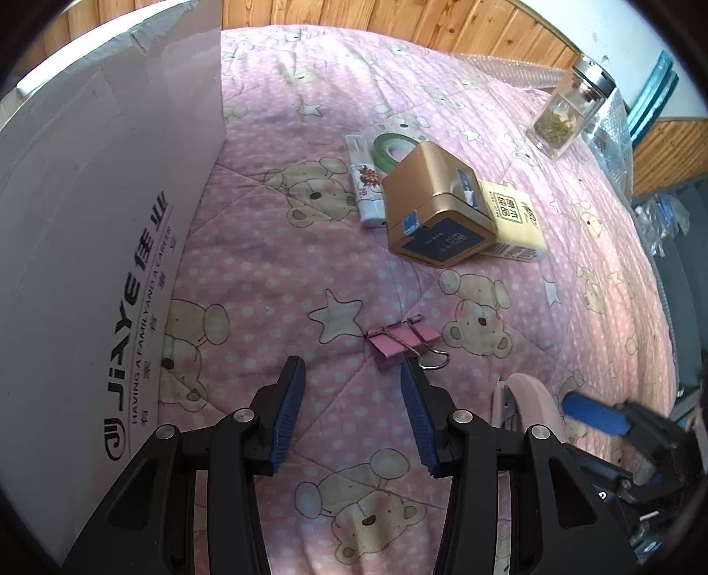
Find the distance between the surface at (142, 224) and the cream carton at (513, 221). Answer in cm.
21

How far off is the green tape roll at (391, 148) from whoever took this picture (cm)?
19

Do you think the cream carton at (513, 221) or the pink binder clip at (400, 345) is closer to the camera?
pink binder clip

The surface at (446, 444) or the gold box at (435, 221): which one is farther away from the camera?
gold box at (435, 221)

Which has the larger distance to the camera, the surface at (353, 348) or the white tube at (364, 186)?
white tube at (364, 186)

Is the surface at (339, 324) nearer to the point the photo was taken from than the surface at (165, 169)?
no

The surface at (445, 445): less than 12 centimeters from camera?
yes

